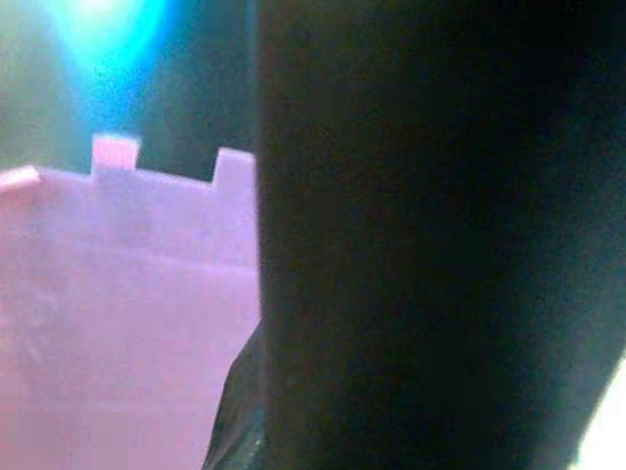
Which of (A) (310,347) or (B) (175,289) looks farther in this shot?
(B) (175,289)

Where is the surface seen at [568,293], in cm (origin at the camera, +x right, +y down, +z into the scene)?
(3.4, 0.8, 6.2)

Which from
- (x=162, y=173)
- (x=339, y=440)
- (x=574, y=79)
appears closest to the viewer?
(x=574, y=79)

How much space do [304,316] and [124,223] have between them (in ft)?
1.333

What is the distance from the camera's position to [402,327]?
65mm

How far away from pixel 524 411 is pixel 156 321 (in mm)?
444

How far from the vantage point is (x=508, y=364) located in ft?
0.218

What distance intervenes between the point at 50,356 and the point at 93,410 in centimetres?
7.4

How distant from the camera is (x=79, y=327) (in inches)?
17.59

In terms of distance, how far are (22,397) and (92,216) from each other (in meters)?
0.197

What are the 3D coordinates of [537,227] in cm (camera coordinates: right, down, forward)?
(2.7, -0.1, 5.6)

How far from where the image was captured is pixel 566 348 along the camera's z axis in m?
0.067

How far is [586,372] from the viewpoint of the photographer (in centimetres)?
7.1

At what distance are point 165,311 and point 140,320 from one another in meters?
0.026

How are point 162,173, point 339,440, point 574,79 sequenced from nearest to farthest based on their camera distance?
1. point 574,79
2. point 339,440
3. point 162,173

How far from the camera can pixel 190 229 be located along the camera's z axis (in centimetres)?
45.3

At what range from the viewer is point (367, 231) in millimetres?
61

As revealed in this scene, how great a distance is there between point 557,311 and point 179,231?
420 mm

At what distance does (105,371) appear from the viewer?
46.5 centimetres

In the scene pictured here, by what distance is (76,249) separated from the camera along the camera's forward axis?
0.429 metres

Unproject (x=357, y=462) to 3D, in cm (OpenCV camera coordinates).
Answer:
(0.7, 3.5, 7.0)

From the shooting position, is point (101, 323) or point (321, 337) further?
point (101, 323)

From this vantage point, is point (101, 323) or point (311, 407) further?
point (101, 323)
